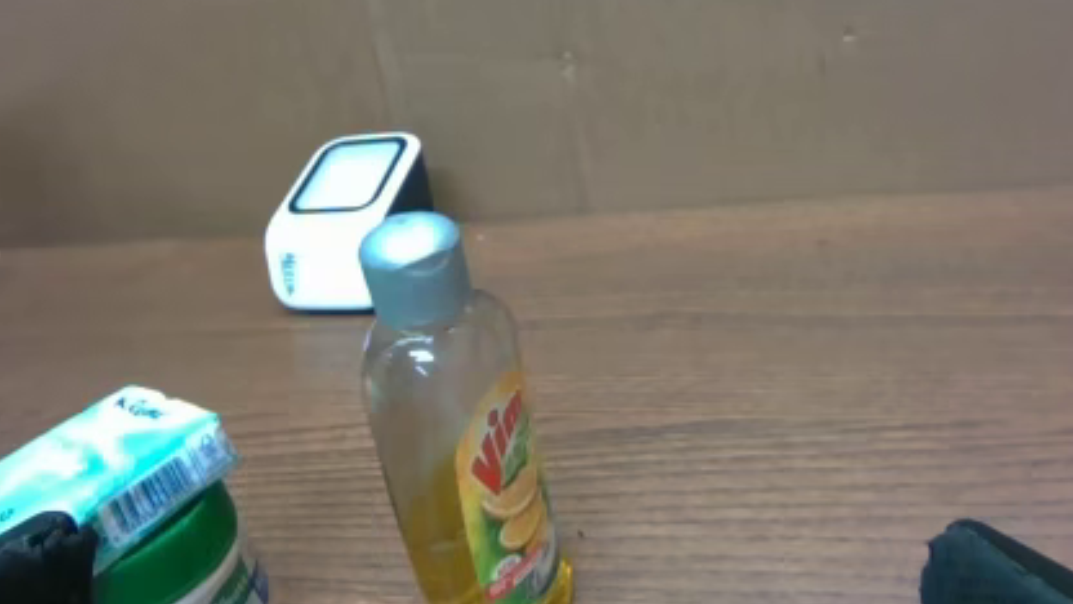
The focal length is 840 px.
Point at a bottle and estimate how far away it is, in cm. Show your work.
Pixel: (447, 409)
Edges: (382, 461), (530, 426)
Apparent size = sqrt((530 - 382)**2 + (461 - 426)**2) = 152 px
Actual size ~ 4.9 cm
Depth = focal length * actual size / apparent size = 840 * 4.9 / 152 = 27.1 cm
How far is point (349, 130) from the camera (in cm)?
67.9
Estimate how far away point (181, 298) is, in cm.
64.9
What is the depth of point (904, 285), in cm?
47.7
